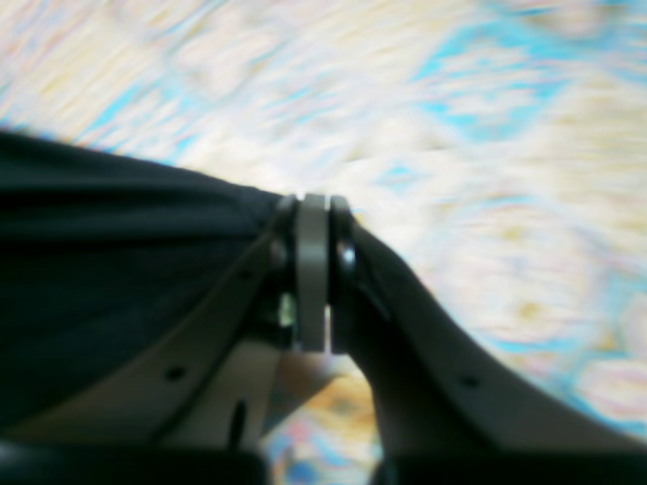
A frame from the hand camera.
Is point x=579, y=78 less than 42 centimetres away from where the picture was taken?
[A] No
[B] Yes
B
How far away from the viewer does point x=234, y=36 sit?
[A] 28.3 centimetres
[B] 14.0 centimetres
A
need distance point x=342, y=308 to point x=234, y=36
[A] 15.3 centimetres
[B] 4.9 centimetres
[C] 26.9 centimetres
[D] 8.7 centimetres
C
